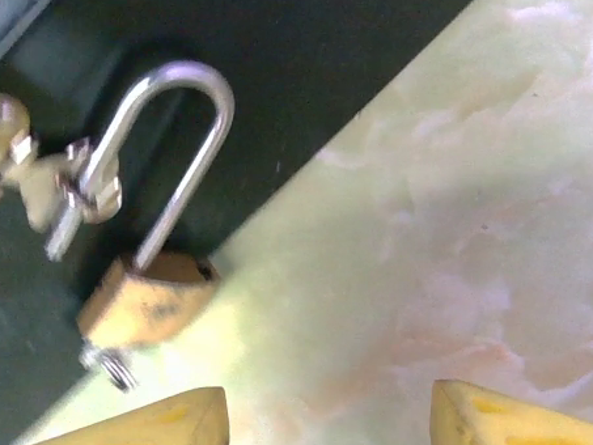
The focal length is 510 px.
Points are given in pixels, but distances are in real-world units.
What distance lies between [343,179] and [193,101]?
0.166 feet

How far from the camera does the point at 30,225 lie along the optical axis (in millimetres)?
114

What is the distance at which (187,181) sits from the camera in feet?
0.40

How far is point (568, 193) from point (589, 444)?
6.6 centimetres

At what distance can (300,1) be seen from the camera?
0.11m

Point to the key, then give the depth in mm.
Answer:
(113, 369), 156 mm

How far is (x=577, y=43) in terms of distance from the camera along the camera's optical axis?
0.12m

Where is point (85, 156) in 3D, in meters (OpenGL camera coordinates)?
(-0.044, 0.014, -0.107)

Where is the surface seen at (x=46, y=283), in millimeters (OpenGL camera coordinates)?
(-62, -15, -129)

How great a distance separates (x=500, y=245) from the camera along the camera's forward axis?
119 mm

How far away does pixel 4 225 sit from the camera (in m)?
0.11

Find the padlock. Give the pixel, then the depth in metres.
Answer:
[147, 295], 0.134 metres

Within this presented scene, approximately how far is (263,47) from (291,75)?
0.01m

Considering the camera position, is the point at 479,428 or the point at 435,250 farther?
the point at 435,250

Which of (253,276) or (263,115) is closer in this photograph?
(263,115)

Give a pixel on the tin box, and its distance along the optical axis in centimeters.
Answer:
[289,12], 11.3 centimeters

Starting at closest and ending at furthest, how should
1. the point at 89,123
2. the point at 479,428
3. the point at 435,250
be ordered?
the point at 479,428 < the point at 89,123 < the point at 435,250

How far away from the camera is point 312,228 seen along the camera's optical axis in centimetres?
14.6

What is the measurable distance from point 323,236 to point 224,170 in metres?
0.03

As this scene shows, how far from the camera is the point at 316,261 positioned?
0.468ft
